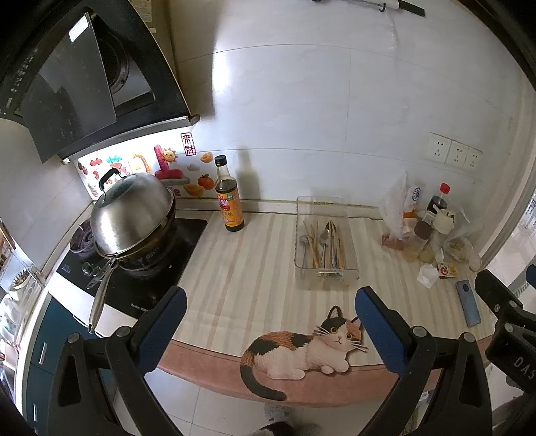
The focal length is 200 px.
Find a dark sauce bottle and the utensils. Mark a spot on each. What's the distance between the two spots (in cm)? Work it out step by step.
Dark sauce bottle: at (229, 201), depth ~ 57.4 cm
Utensils: at (323, 244), depth ~ 59.1 cm
Offset across the image ~ 30.2 cm
Depth offset = 59.1 - 57.4 = 1.7 cm
Distance = sqrt(offset across the image**2 + depth offset**2) = sqrt(30.2**2 + 1.7**2) = 30.2 cm
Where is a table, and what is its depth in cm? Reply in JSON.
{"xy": [234, 268], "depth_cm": 55.3}
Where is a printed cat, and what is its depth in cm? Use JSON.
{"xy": [301, 345], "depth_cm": 39.3}
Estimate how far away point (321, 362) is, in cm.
36.0
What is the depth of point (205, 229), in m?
0.67
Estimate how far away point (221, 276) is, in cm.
53.4
